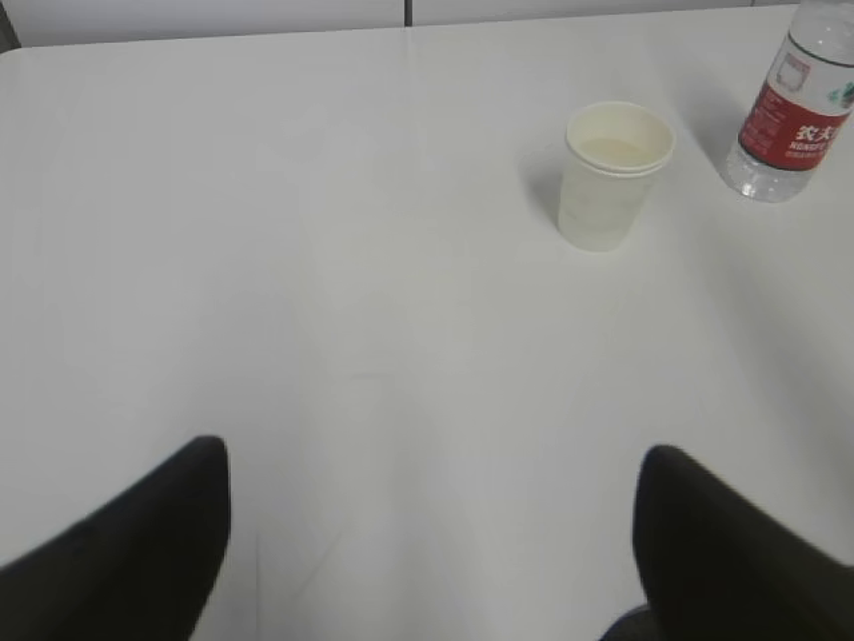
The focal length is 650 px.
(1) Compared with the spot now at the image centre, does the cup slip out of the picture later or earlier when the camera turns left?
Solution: earlier
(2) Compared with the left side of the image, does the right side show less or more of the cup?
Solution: more
